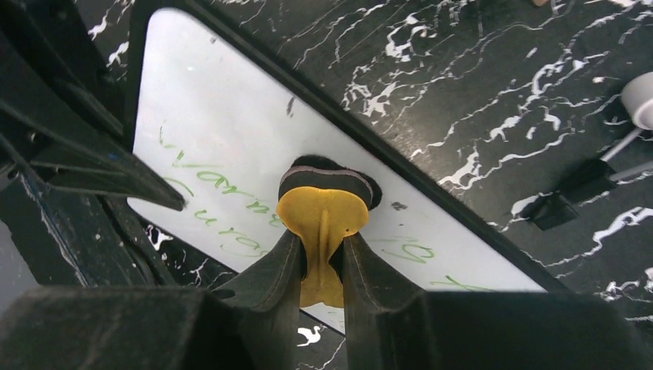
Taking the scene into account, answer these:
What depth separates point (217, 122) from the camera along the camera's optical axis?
0.446 ft

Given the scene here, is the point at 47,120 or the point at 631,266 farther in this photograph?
the point at 631,266

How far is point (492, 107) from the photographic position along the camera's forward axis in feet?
0.974

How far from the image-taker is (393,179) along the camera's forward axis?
0.128 metres

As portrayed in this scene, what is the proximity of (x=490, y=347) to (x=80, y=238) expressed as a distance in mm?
451

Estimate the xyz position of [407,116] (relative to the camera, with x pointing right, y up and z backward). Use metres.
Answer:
(0.074, 0.067, -0.308)

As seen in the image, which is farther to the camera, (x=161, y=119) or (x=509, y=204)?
(x=509, y=204)

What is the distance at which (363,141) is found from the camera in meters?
0.119

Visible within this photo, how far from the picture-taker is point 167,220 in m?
0.238

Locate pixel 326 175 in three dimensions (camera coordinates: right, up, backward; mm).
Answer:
(0, 5, -123)

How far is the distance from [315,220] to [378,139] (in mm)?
37

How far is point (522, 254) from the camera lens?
147mm

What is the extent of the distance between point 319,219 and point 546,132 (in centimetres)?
26.7

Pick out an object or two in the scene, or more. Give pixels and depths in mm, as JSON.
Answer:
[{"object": "yellow eraser", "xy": [323, 212], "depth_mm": 120}]

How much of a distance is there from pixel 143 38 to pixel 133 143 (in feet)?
0.248

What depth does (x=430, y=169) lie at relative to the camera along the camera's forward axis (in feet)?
1.013

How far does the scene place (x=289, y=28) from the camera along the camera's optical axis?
12.48 inches

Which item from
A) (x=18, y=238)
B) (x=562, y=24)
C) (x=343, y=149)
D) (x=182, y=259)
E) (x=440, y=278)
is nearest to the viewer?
(x=343, y=149)
